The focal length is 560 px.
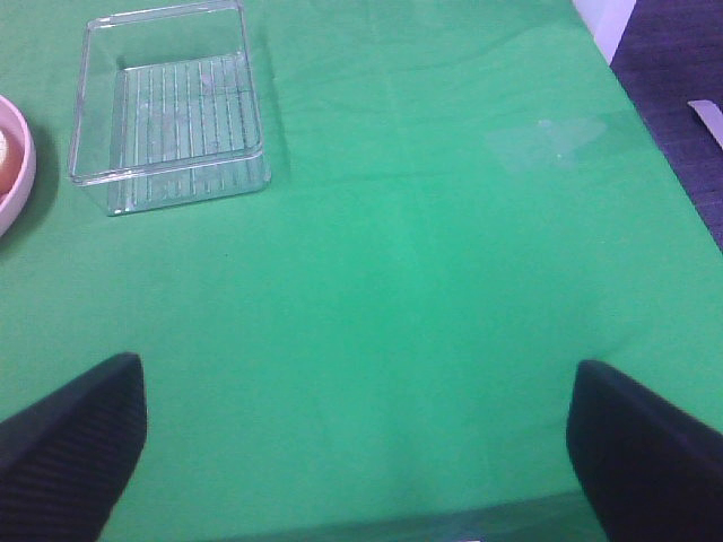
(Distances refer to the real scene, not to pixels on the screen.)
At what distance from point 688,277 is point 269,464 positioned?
0.292m

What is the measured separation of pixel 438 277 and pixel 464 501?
0.460ft

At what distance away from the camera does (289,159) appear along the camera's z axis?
448 mm

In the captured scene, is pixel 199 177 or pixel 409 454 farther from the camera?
pixel 199 177

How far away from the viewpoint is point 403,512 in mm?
301

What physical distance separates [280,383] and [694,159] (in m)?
1.248

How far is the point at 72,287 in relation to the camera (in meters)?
0.385

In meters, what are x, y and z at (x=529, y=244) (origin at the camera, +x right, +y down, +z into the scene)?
(0.117, -0.005, 0.395)

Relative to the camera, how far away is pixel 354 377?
0.343 m

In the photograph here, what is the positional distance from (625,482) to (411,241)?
11.90 inches

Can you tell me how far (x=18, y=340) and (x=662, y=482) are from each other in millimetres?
382

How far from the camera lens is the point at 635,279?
0.376 m

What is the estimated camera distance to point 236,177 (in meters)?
0.417

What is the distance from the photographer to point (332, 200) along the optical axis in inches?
16.62

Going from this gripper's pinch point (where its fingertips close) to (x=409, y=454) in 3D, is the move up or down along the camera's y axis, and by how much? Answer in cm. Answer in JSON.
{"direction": "down", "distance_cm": 8.2}

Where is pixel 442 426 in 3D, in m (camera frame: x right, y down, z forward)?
(0.046, 0.100, 0.325)

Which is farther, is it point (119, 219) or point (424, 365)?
point (119, 219)

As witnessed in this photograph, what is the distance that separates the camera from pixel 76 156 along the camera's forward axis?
15.57 inches

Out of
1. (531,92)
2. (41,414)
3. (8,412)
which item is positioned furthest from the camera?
(531,92)

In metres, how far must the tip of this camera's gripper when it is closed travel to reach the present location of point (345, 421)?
0.219

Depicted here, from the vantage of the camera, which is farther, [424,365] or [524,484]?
[424,365]

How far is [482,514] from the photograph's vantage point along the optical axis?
29.9 cm

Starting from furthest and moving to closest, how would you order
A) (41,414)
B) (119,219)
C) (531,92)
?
(531,92) → (119,219) → (41,414)

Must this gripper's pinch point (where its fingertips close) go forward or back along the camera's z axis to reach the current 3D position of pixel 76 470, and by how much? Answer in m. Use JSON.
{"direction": "back", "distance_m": 0.029}

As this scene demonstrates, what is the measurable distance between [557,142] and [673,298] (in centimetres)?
15.0

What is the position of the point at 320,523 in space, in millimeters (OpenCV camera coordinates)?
(-22, 143, 299)

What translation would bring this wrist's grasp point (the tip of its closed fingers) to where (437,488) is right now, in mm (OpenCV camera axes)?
(41, 97, 186)
